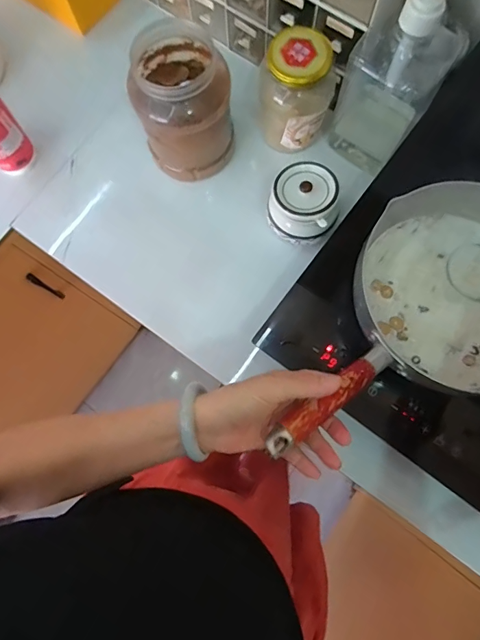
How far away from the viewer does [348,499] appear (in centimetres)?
129.8

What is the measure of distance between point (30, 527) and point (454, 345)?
51.8cm

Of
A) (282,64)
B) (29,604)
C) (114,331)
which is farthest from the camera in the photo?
(114,331)

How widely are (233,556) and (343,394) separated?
0.272 meters

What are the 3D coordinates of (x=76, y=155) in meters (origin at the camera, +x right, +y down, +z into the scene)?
(-0.267, -0.269, 0.666)

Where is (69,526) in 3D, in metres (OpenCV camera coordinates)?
(-0.199, 0.242, 0.477)

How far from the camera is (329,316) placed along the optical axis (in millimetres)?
510

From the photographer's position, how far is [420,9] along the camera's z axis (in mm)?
431

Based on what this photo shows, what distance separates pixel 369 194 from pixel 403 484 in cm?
39.0

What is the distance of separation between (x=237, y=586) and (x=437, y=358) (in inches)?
13.88

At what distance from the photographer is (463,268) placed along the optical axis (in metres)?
0.482

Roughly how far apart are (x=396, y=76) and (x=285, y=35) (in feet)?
0.493

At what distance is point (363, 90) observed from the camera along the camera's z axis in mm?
612

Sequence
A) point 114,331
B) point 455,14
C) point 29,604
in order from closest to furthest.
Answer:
point 29,604
point 455,14
point 114,331

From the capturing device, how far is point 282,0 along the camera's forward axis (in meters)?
0.556

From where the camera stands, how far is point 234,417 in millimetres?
340

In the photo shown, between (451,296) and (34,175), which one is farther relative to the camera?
(34,175)

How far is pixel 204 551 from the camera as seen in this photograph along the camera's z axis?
0.504m

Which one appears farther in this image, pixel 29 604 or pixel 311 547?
pixel 311 547

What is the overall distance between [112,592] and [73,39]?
859 mm

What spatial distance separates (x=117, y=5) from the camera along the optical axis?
0.716m

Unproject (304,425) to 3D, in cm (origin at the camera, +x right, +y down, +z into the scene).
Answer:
(5.7, 9.3, 35.9)
